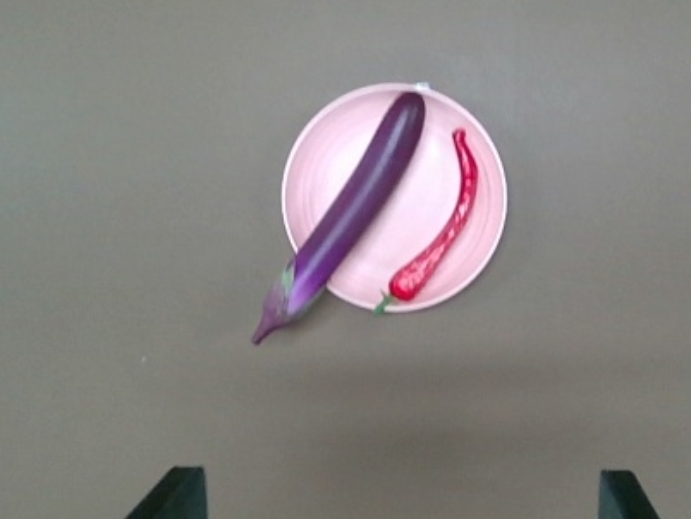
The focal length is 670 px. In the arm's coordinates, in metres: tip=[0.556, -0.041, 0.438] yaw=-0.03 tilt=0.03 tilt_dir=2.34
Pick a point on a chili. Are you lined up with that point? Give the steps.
Chili: pixel (446, 241)
Spot straight below the gripper: (448, 271)
Error right in the picture ≈ -0.002 m
Error up in the picture ≈ 0.027 m
Picture right, in the arm's axes = (cos(yaw), sin(yaw)) = (cos(-0.03), sin(-0.03)) = (1.000, -0.030)
Picture up, in the arm's axes = (-sin(yaw), cos(yaw)) = (0.030, 1.000)
Move = error right · picture right + error up · picture up = -0.002 · (1.000, -0.030) + 0.027 · (0.030, 1.000) = (-0.001, 0.027) m
Target = tip + move = (0.556, -0.041) + (-0.001, 0.027) = (0.555, -0.014) m
Length of the move = √((-0.001)² + 0.027²) = 0.027 m
Lined up (within 0.02 m)? 0.027 ≥ 0.02, so no
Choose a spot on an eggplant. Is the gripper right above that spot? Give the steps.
Eggplant: pixel (353, 208)
Spot straight below the gripper: (448, 271)
Error right in the picture ≈ -0.079 m
Error up in the picture ≈ 0.059 m
Picture right, in the arm's axes = (cos(yaw), sin(yaw)) = (cos(-0.03), sin(-0.03)) = (1.000, -0.030)
Picture up, in the arm's axes = (-sin(yaw), cos(yaw)) = (0.030, 1.000)
Move = error right · picture right + error up · picture up = -0.079 · (1.000, -0.030) + 0.059 · (0.030, 1.000) = (-0.077, 0.061) m
Target = tip + move = (0.556, -0.041) + (-0.077, 0.061) = (0.479, 0.020) m
Length of the move = √((-0.077)² + 0.061²) = 0.098 m
Lined up (within 0.02 m)? 0.098 ≥ 0.02, so no
